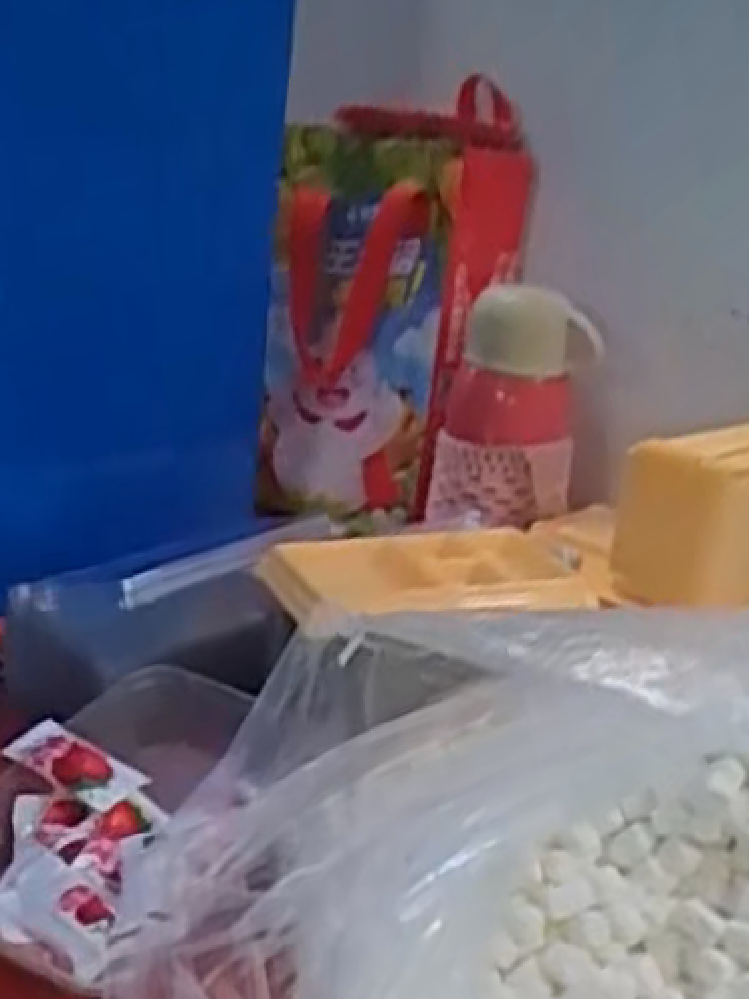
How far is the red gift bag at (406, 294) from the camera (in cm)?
95.2
